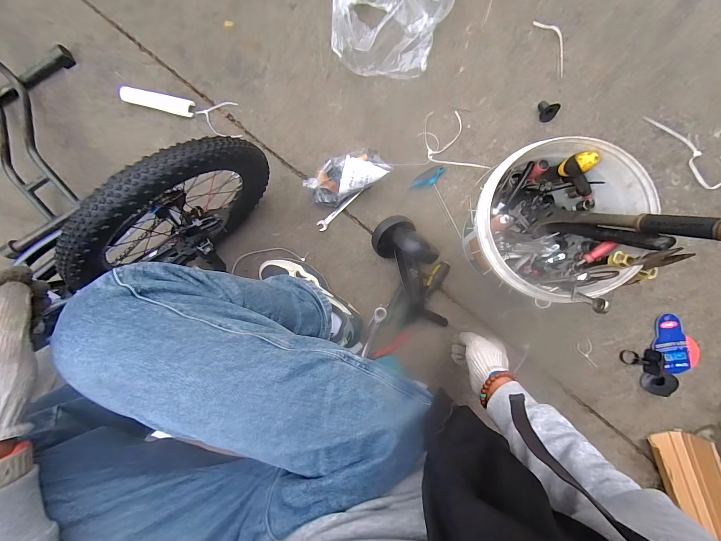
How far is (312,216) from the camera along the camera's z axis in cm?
81.7

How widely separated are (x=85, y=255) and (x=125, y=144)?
1.862ft

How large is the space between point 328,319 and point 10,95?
3.520ft

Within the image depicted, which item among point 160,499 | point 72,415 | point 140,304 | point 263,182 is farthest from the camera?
point 263,182

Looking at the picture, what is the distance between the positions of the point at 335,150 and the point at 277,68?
268 mm

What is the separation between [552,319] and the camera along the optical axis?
29.16 inches

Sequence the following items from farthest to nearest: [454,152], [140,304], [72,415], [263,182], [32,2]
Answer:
[32,2] > [454,152] > [263,182] > [72,415] > [140,304]

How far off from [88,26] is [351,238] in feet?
3.057

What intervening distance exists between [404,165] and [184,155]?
495mm

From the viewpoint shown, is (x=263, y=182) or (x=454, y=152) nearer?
(x=263, y=182)

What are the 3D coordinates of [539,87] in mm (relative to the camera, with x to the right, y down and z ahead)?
(430, -439, 768)

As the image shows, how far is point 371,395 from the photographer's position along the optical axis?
0.377 meters

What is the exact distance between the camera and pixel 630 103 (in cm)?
74.9

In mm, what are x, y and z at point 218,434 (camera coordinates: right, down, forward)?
(-143, 166, 324)

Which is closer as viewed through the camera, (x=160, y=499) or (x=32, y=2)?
(x=160, y=499)

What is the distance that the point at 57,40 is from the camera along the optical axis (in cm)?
86.7

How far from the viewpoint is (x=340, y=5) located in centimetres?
77.1

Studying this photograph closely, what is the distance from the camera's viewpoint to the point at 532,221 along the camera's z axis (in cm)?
71.8

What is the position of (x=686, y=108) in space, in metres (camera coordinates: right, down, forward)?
(0.748, -0.371, 0.735)

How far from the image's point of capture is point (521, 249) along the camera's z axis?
707mm

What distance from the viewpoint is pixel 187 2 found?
33.69 inches

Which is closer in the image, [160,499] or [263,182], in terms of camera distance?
[160,499]

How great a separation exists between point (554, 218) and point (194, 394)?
2.317 ft
